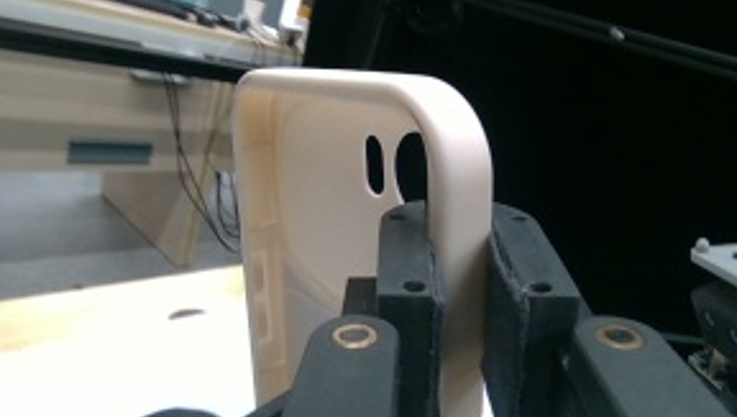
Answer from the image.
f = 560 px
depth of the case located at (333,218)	18 centimeters
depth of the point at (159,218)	185 centimeters
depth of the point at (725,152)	102 centimeters
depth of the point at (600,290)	123 centimeters
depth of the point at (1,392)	36 centimeters
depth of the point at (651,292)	114 centimeters
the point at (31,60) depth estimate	126 centimeters
